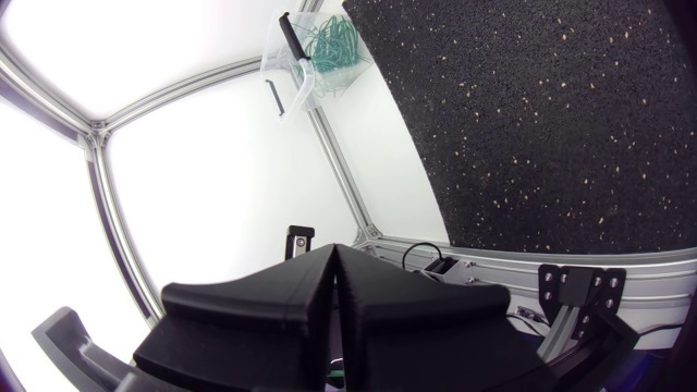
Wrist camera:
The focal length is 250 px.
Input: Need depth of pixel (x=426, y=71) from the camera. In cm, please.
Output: 36.6 centimetres.
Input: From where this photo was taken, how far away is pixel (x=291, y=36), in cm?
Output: 37.5 centimetres.
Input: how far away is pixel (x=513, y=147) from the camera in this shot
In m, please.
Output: 0.284 metres.
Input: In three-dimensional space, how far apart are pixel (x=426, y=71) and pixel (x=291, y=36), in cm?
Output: 24.0 centimetres.
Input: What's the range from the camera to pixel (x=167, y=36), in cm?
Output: 41.2 centimetres.
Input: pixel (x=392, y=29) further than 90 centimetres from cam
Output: No.
